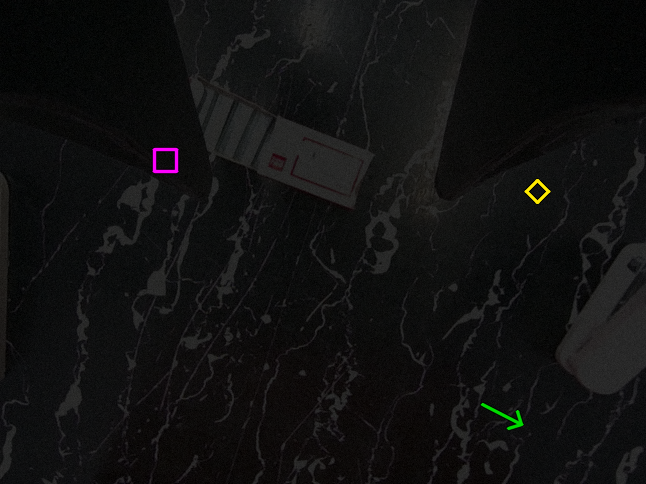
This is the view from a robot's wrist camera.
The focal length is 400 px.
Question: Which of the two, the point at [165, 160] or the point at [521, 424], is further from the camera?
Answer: point at [521, 424]

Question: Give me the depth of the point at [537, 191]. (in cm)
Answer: 27.9

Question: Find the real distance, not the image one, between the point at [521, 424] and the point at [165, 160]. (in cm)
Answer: 32.4

